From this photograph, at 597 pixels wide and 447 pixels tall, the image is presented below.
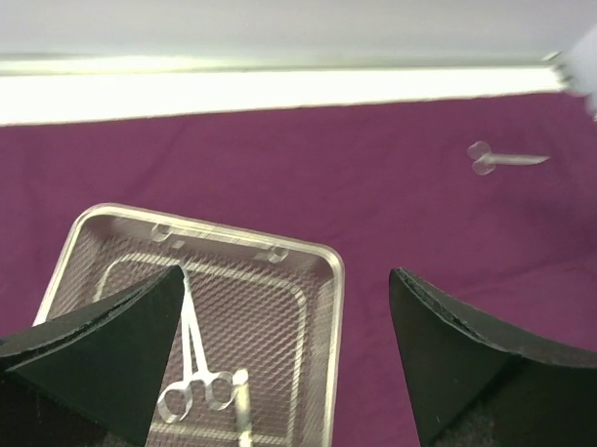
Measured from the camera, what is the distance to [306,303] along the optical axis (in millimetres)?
420

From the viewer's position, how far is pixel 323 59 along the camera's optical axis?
58.8 cm

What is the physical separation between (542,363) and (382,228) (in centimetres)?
43.5

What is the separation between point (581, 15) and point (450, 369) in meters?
0.848

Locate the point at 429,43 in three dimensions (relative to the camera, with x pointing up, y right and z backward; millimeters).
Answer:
(301, 219, -642)

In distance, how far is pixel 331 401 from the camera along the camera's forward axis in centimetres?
32.4

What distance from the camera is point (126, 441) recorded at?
0.330ft

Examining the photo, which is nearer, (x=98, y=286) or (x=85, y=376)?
(x=85, y=376)

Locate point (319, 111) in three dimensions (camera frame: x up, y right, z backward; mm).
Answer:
(156, 30, -538)

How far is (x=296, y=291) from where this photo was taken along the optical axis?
1.388ft

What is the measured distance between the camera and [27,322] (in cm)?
35.2

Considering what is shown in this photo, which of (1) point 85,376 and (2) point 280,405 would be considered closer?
(1) point 85,376

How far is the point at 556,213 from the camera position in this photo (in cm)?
57.5

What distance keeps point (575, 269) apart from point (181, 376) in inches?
21.37

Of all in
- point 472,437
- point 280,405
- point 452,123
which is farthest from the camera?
point 452,123

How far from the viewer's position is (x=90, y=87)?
46.7cm

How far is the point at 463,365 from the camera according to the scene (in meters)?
0.082

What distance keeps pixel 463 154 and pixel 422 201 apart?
121 millimetres

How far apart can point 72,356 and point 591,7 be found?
35.57 inches

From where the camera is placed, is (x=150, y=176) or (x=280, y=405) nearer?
(x=280, y=405)

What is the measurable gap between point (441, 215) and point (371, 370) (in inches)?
9.12

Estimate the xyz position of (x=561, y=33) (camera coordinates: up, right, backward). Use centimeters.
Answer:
(35.4, 48.9, -71.0)

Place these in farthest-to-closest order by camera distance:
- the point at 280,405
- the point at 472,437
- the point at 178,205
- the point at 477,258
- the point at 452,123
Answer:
the point at 452,123
the point at 477,258
the point at 178,205
the point at 280,405
the point at 472,437
